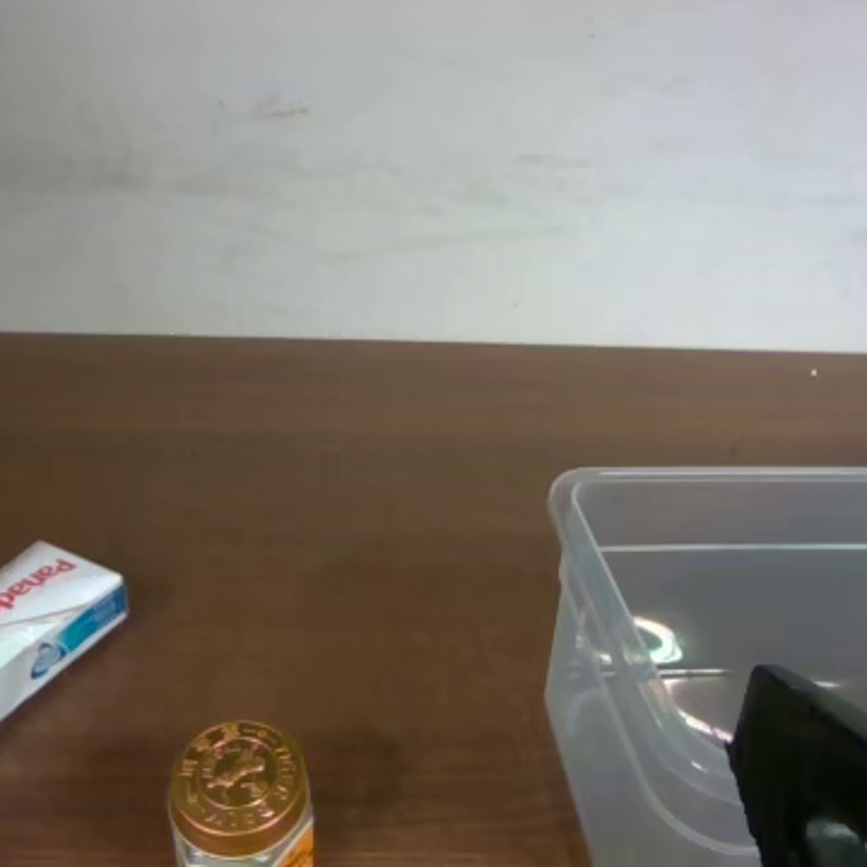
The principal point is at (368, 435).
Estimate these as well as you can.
1. Could you work out the 3D offset from the gripper's fingertips to the small jar? Three numbers please, in inches, along the camera axes: x right, y down, z forward.
-1.3, 2.8, 4.7
